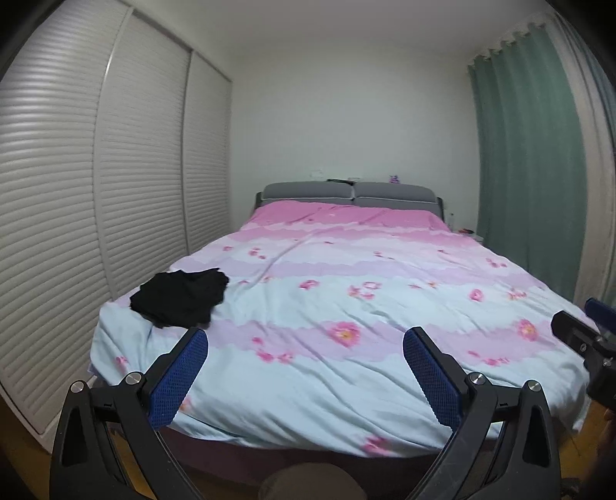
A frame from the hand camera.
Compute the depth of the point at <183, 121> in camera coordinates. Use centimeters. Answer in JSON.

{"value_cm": 148}

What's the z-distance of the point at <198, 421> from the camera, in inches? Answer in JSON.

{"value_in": 12}

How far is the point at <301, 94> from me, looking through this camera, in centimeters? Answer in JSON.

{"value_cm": 219}

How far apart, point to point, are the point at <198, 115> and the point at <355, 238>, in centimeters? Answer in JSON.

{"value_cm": 177}

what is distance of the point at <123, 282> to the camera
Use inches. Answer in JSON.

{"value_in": 42}

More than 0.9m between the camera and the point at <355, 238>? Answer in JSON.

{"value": true}

